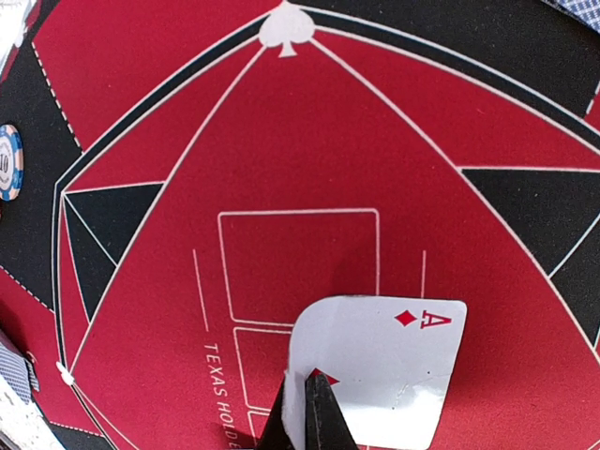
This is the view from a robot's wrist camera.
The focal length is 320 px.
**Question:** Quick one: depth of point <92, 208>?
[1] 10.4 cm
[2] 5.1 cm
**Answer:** [1] 10.4 cm

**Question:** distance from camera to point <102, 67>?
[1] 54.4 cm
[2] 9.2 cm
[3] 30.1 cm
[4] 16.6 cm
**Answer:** [2] 9.2 cm

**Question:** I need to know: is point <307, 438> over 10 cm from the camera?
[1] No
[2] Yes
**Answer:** [1] No

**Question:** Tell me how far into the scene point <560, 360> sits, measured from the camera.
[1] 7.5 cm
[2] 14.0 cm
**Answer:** [1] 7.5 cm

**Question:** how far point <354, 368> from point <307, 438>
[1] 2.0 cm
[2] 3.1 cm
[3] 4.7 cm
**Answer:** [2] 3.1 cm

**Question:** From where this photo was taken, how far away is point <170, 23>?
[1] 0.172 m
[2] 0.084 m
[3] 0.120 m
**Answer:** [2] 0.084 m

